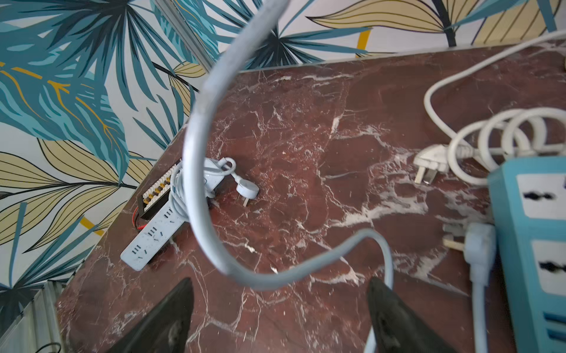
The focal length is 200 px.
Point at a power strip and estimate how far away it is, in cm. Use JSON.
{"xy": [166, 222], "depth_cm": 35.6}
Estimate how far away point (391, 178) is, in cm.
26.7
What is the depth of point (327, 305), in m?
0.23
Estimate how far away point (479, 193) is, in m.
0.22
